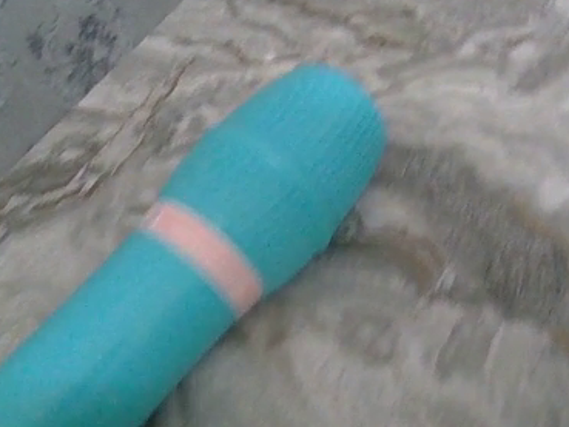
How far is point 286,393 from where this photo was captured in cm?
15.6

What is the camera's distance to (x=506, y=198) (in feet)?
0.614

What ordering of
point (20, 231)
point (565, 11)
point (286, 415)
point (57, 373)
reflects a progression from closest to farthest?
point (57, 373)
point (286, 415)
point (20, 231)
point (565, 11)

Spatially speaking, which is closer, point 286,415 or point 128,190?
point 286,415

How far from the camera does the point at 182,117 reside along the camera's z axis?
233 millimetres

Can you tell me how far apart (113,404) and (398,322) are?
7.7cm

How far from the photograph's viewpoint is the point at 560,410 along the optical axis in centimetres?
14.3

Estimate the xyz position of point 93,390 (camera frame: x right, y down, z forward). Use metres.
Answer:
(-0.041, 0.038, 0.130)

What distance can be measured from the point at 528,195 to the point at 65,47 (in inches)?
9.07

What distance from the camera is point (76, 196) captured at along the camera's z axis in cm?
21.4

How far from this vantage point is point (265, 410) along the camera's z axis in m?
0.154

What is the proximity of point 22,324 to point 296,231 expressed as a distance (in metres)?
0.091

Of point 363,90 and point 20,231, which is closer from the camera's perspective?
point 363,90

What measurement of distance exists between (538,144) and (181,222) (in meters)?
0.125

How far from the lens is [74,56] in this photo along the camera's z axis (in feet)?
1.019

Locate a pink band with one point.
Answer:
(205,255)

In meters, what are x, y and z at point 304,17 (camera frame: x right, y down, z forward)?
(0.009, -0.084, 0.265)

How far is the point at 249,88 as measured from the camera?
0.783ft
